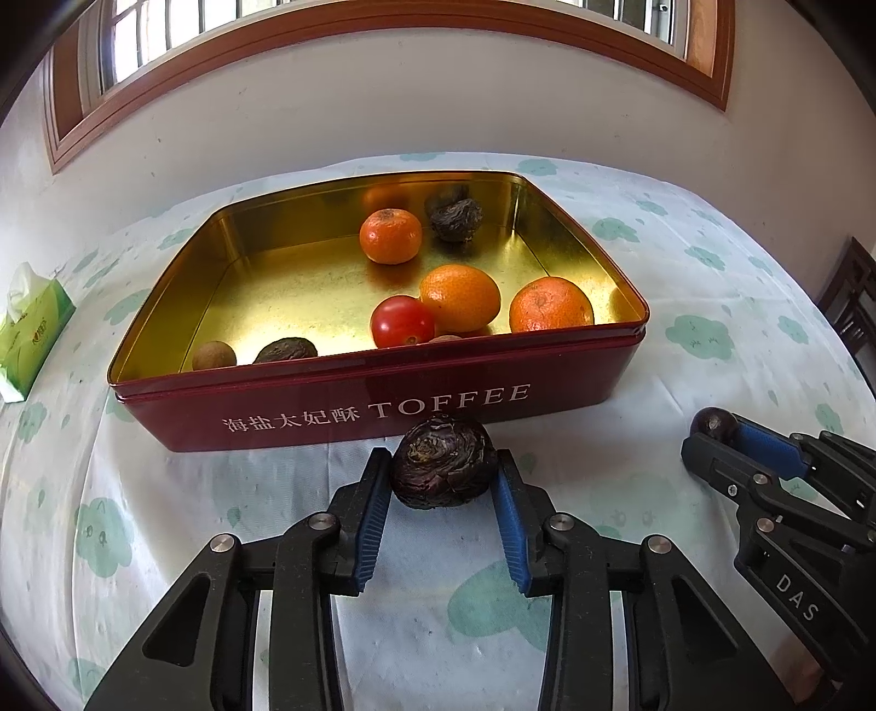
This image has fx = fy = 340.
Always grabbing the leftmost remaining item in view, which of the small brown fruit at pixel (x=214, y=356) or the tomato at pixel (x=403, y=321) gets picked second?
A) the small brown fruit
B) the tomato
Answer:
B
A gripper sweeps horizontally across the image from the left edge to the right edge. Which does it pass first, the small brown fruit at pixel (x=214, y=356) or the wrinkled passion fruit at pixel (x=445, y=462)?
A) the small brown fruit
B) the wrinkled passion fruit
Answer:
A
